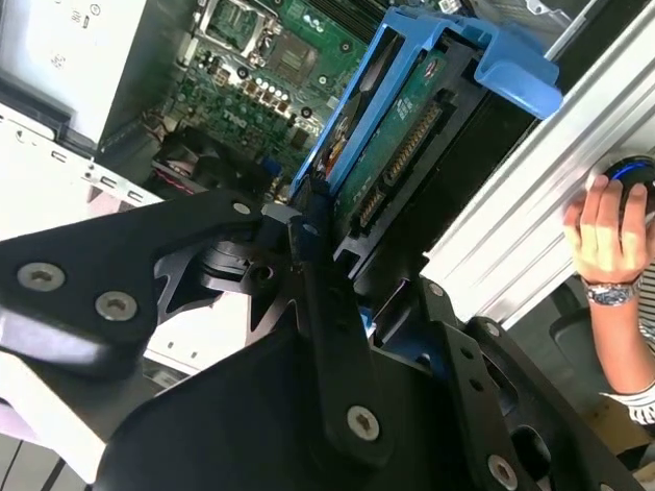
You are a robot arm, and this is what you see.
The image puts the spot at column 523, row 412 at a depth of 3.8 in.
For the spot at column 490, row 107 versus the spot at column 646, row 287, the deeper object is the spot at column 646, row 287.
The z-distance from the camera to the spot at column 651, row 377 is 25.0 in.
Between the spot at column 288, row 248 and the spot at column 548, row 229, the one more in the foreground is the spot at column 288, row 248.
Seen from the camera, the spot at column 212, row 400 lies at a depth of 2.5 in.
The distance of the spot at column 523, row 412 from the spot at column 490, row 107 is about 2.9 in.
The spot at column 212, row 400 and the spot at column 651, row 377 sit about 31.1 in from each other.
